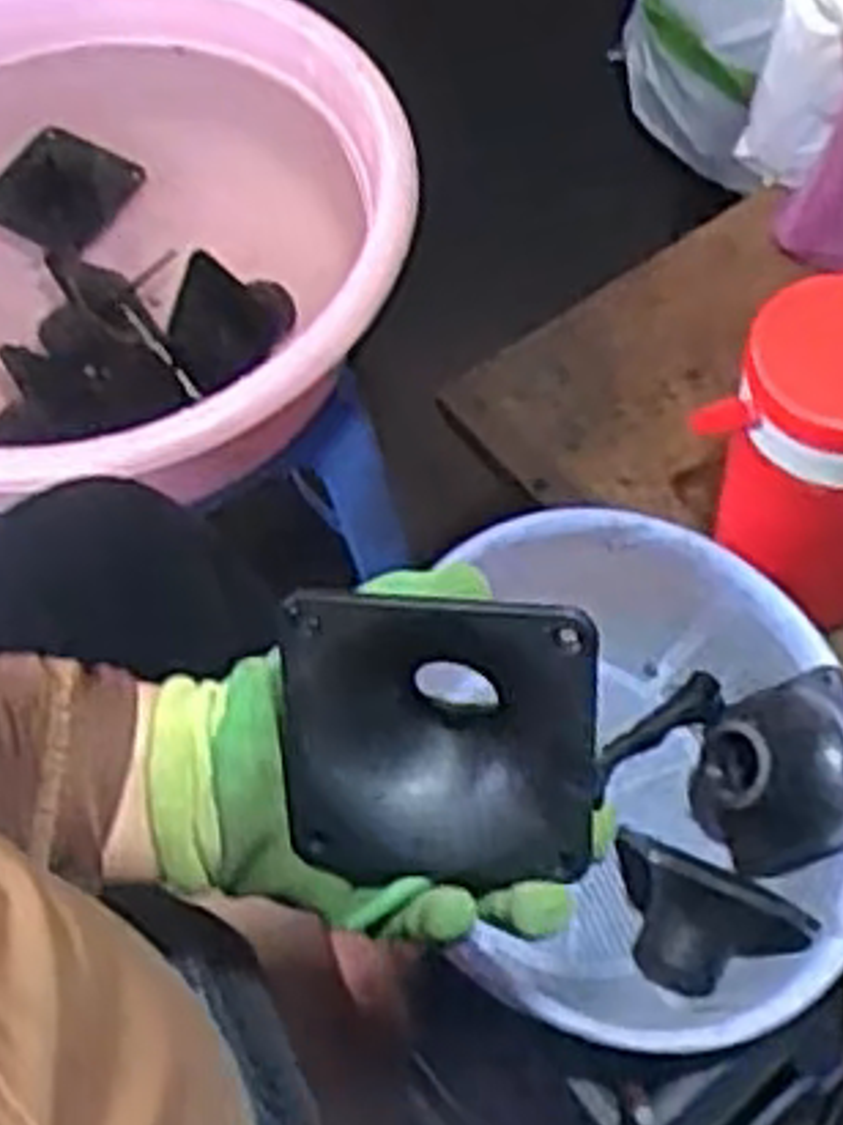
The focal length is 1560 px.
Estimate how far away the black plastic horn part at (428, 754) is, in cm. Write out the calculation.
Endpoints: (280, 734), (596, 734)
Physical span ~ 9.6 cm
Span in the image = 596 - 280 = 316 px
Depth = focal length * physical span / span in the image = 1560 * 9.6 / 316 = 47.4 cm
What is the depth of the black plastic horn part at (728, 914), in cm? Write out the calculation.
Endpoints: (614, 840), (819, 930)
Physical span ~ 11.0 cm
Span in the image = sqrt((819 - 614)**2 + (930 - 840)**2) = 224 px
Depth = focal length * physical span / span in the image = 1560 * 11.0 / 224 = 76.6 cm
